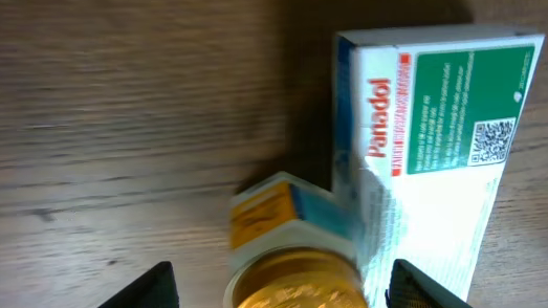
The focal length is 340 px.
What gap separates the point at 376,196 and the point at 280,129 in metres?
0.041

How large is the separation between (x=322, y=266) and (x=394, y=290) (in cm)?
2.2

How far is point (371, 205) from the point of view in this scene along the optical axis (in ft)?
0.337

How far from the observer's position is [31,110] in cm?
11.1

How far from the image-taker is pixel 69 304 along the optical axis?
0.486 ft

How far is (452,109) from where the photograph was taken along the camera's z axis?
8.9 cm

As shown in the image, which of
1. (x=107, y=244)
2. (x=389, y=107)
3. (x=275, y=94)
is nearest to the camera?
(x=389, y=107)

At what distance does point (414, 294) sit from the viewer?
76 millimetres

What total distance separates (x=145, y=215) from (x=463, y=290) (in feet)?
0.411

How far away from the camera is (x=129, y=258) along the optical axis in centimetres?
14.0

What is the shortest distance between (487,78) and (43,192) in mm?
148

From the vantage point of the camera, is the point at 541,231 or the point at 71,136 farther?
the point at 541,231

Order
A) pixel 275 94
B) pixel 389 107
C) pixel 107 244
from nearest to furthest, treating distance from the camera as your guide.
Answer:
pixel 389 107 < pixel 275 94 < pixel 107 244

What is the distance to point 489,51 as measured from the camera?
84 millimetres

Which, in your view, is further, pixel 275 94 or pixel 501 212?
pixel 501 212

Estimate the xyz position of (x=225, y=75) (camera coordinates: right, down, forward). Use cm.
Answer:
(-1.5, -2.5, 11.1)

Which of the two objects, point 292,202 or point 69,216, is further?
point 69,216

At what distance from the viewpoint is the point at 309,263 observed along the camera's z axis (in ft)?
0.283

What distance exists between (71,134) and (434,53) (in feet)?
0.373

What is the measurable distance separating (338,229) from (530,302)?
0.149 meters

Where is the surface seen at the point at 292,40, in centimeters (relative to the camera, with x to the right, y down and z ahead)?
(0.6, -3.6, 10.8)

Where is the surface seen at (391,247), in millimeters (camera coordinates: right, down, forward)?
(39, 31, 111)

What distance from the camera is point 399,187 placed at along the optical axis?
0.099 meters
